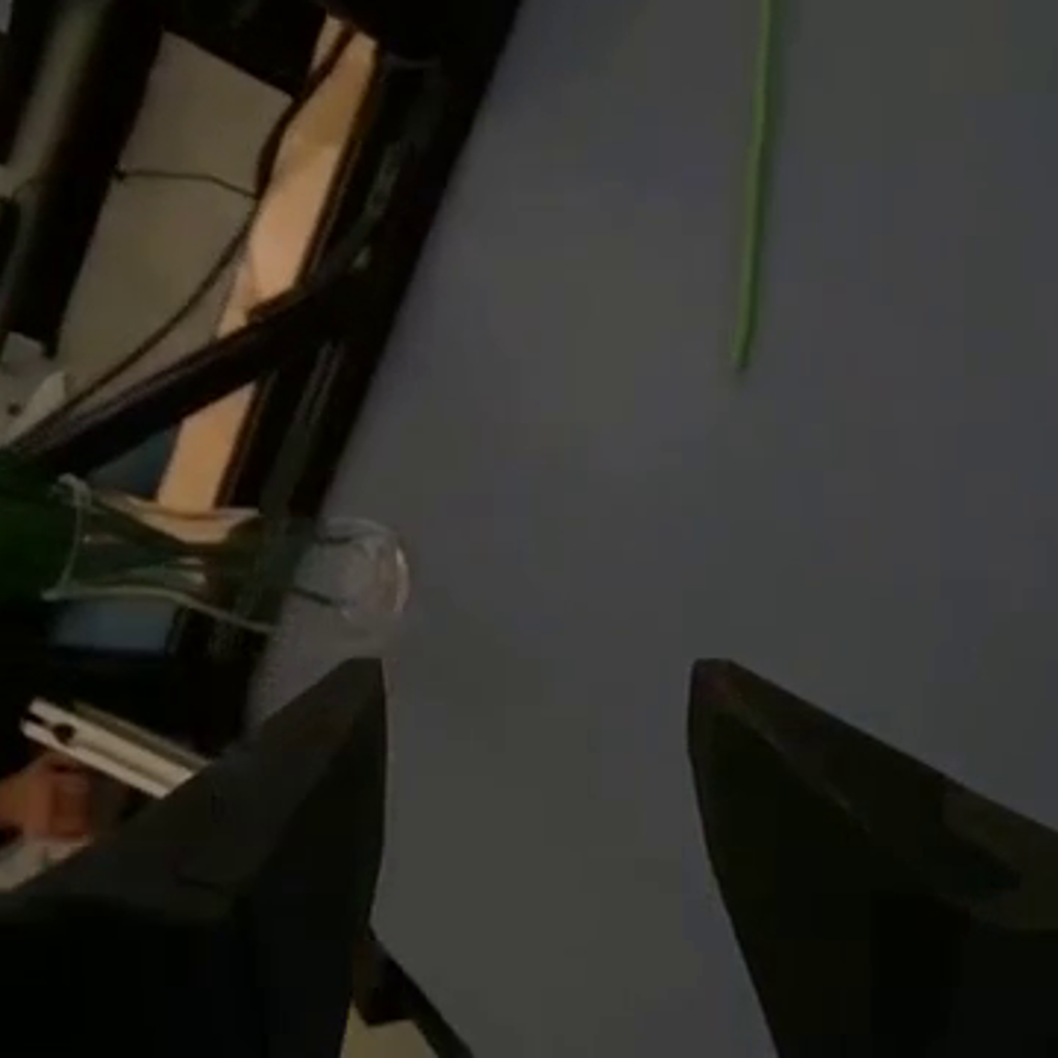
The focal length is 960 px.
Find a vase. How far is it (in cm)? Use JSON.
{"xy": [254, 568], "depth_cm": 40.4}
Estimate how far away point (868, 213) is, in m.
0.280
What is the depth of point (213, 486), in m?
0.537
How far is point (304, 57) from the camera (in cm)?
56.9
